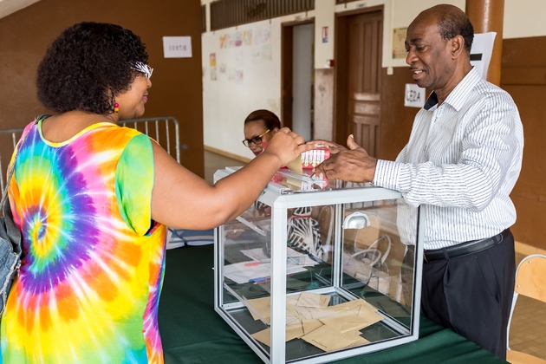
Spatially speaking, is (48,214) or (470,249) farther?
(470,249)

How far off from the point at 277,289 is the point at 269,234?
0.41 feet

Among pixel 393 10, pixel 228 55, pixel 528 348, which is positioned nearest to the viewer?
pixel 528 348

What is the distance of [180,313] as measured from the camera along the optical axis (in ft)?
5.14

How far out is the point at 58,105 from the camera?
1035 mm

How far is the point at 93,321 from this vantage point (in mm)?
999

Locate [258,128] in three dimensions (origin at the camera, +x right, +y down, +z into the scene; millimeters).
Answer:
(-77, -289, 2844)

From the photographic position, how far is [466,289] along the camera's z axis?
1616 mm

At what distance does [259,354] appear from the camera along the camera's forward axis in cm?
127

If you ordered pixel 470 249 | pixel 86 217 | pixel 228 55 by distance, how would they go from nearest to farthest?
pixel 86 217
pixel 470 249
pixel 228 55

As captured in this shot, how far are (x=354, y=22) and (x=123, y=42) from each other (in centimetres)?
574

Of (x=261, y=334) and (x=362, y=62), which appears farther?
(x=362, y=62)

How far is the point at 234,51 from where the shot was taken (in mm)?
9164

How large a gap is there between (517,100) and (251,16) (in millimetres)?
5177

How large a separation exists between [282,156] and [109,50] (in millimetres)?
403

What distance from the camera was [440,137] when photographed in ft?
5.28

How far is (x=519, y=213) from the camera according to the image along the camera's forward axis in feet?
14.4

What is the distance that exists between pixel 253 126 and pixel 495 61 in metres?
1.24

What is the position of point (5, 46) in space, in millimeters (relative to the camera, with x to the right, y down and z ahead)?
(-2213, -1122, 4344)

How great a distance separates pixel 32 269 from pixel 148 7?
13.7 feet

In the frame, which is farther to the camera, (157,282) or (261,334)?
(261,334)

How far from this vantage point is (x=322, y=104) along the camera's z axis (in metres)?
6.97

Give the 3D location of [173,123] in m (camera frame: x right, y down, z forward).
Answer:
(-0.96, -0.56, 5.05)
